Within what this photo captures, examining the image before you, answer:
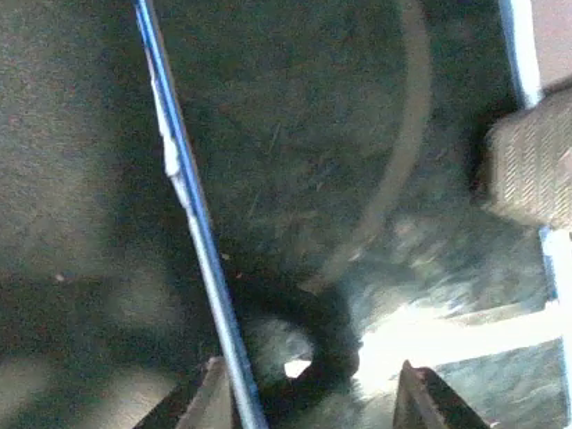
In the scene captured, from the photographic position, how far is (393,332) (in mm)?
118

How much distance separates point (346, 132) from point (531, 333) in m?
0.062

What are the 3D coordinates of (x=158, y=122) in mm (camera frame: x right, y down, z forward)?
(-26, -19, 115)

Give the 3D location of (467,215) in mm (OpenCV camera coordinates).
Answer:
(39, 0, 117)

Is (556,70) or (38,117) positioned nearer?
(38,117)

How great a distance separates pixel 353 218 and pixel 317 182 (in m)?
0.011

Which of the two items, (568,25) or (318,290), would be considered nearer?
(318,290)

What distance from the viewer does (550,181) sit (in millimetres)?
107

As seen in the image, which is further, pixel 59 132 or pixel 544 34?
pixel 544 34

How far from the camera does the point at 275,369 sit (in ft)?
0.386

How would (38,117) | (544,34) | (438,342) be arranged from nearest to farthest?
(38,117) → (438,342) → (544,34)

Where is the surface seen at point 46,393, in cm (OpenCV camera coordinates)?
(-4.2, 3.1, 9.7)

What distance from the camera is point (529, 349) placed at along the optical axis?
0.122 metres

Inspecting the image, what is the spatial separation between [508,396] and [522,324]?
0.059 ft

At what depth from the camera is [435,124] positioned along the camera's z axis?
0.367 ft

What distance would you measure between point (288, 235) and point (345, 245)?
1.2 cm

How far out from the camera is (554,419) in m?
0.126

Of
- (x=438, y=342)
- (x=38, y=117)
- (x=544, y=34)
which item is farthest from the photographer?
(x=544, y=34)

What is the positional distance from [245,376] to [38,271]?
4.8cm

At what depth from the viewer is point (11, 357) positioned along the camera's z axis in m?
0.094

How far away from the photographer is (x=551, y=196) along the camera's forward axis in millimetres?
108

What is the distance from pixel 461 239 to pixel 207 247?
2.14 inches

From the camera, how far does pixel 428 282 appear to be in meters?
0.118
